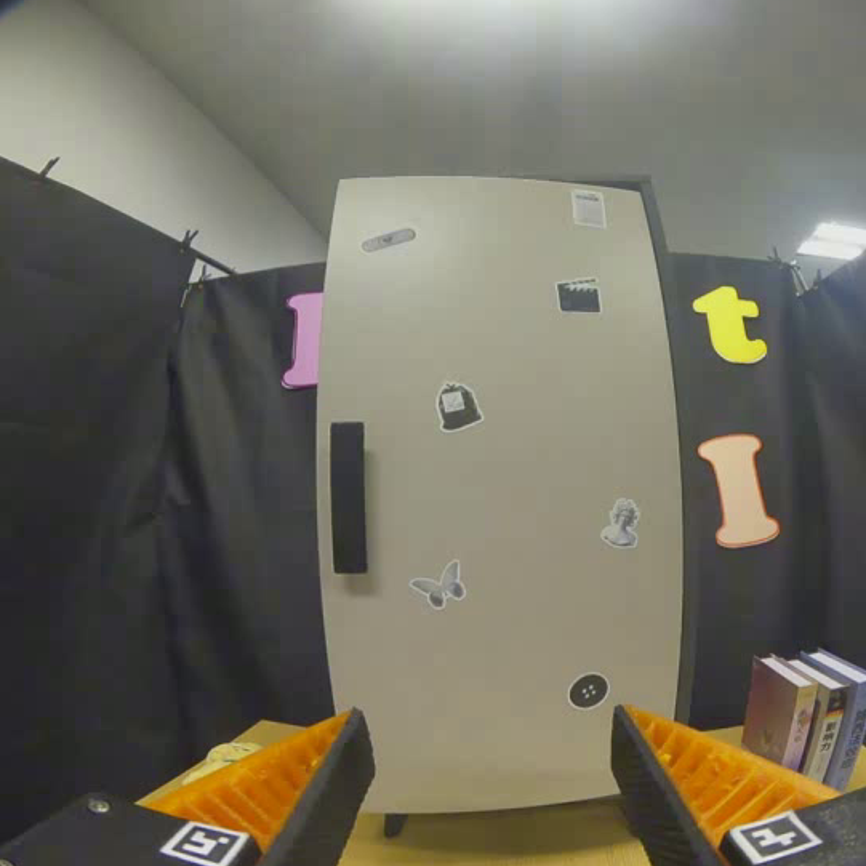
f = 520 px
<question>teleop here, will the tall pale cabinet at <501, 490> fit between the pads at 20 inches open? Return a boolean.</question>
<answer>True</answer>
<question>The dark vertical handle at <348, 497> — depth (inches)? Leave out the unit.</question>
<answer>18.1</answer>
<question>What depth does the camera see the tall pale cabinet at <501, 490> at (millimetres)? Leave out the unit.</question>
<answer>485</answer>
